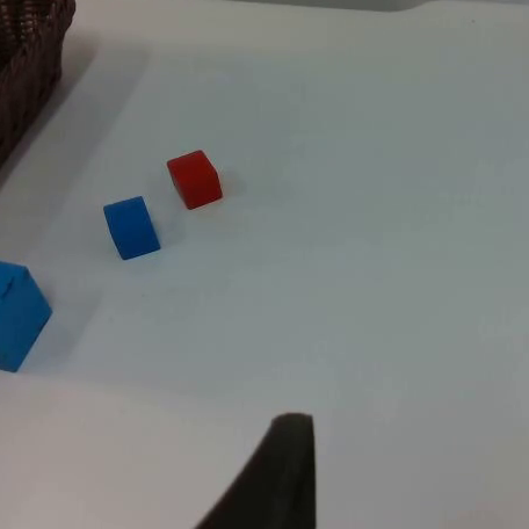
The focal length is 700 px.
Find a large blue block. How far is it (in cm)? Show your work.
Location: (4, 314)
Opposite edges: (13, 263), (13, 371)
Span in the image = 371 - 263 = 108 px
True span: about 6.8 cm
Depth = focal length * true span / span in the image = 700 * 6.8 / 108 = 44.1 cm
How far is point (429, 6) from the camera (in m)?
0.721
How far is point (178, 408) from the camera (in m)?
0.433
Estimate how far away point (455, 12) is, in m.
0.713
